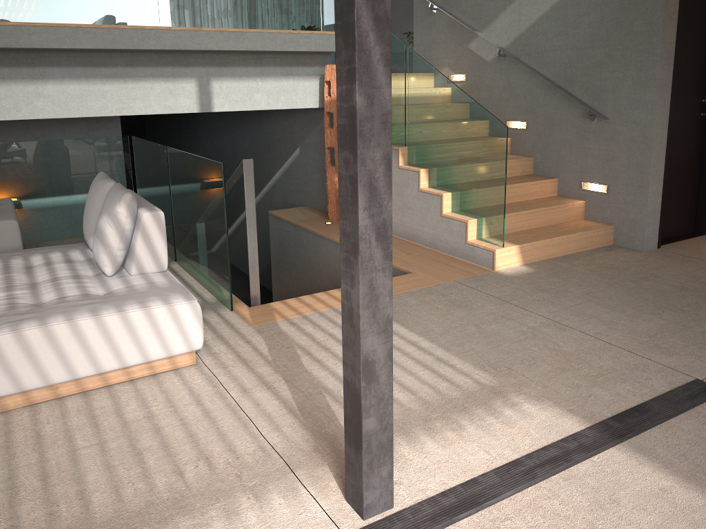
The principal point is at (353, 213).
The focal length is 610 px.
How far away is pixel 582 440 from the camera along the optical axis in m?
2.49

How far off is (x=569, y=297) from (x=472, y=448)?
6.49ft

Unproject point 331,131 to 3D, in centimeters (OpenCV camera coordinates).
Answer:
(-22, -86, 636)

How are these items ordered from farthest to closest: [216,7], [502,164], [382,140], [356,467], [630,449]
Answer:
1. [216,7]
2. [502,164]
3. [630,449]
4. [356,467]
5. [382,140]

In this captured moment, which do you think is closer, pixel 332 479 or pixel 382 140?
pixel 382 140

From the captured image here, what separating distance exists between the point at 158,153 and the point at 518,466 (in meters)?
3.98

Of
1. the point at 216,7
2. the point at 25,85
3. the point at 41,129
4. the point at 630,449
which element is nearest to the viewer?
the point at 630,449

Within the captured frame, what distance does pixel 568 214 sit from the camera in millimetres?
5554

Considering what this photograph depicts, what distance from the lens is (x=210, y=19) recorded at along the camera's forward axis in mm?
5741

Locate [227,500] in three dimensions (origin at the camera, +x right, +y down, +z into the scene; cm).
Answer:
(-45, 103, 218)

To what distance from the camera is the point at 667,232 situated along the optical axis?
18.3 ft

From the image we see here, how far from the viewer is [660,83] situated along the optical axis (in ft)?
16.1

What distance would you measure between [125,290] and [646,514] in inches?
102

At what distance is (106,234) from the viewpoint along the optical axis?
348cm

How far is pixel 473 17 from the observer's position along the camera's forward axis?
6618 millimetres

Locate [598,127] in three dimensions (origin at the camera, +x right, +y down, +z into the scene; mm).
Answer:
(2189, -770, 5427)

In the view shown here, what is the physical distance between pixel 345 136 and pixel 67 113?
4321mm

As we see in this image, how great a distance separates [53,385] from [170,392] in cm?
54

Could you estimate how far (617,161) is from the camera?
531cm

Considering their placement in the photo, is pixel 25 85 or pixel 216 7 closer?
pixel 25 85

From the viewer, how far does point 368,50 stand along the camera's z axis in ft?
5.78

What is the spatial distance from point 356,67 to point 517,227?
3.81 m

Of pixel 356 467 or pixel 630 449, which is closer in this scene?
pixel 356 467
